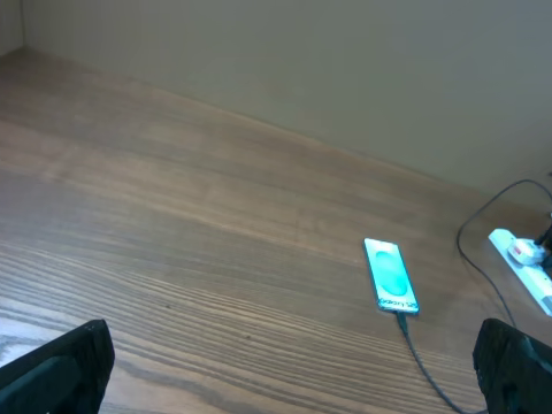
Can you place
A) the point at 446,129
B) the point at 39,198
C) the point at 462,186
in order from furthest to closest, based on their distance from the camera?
the point at 462,186 > the point at 446,129 > the point at 39,198

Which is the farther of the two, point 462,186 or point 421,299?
point 462,186

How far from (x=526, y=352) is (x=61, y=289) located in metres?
0.469

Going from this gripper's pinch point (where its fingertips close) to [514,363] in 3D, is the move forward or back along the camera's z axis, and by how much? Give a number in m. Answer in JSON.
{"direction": "back", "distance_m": 0.019}

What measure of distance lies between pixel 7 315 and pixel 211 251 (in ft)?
0.780

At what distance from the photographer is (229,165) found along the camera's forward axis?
0.706 meters

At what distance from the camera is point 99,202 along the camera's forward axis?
0.545 metres

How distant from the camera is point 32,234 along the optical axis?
18.70 inches

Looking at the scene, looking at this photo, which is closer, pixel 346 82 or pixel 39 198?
pixel 39 198

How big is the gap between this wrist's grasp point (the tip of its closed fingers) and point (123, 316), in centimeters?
38.8

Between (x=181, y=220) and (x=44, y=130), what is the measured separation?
0.285 m

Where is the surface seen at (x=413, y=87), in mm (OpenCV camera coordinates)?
(299, -258, 792)

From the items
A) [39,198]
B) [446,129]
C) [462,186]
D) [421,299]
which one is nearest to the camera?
[39,198]

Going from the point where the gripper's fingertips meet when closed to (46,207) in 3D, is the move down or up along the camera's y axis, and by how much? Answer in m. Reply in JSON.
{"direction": "up", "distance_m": 0.033}

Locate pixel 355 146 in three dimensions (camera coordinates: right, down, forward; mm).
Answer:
(195, -146, 896)

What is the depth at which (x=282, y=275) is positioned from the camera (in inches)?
21.38

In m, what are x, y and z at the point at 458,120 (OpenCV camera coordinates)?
(0.418, -0.199, 0.830)

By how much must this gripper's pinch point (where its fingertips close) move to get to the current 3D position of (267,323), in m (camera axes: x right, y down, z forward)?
(-0.015, 0.114, 0.380)

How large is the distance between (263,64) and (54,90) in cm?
40.7

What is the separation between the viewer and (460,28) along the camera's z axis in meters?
0.708

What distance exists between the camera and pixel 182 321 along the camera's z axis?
0.446 meters

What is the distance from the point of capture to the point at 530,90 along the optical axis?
76.9 centimetres

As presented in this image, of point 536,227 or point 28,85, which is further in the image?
point 536,227

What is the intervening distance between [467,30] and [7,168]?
2.712 ft

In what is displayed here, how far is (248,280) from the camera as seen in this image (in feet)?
1.702

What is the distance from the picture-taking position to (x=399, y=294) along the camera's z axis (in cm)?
57.4

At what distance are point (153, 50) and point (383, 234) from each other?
0.604 meters
